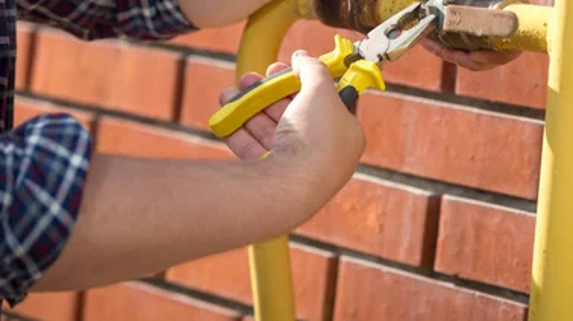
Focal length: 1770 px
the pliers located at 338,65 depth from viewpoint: 4.5 feet
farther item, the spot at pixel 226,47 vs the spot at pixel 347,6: The spot at pixel 226,47
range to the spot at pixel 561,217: 4.2 feet
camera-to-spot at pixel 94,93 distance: 6.6 feet
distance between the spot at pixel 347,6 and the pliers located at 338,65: 0.4 feet
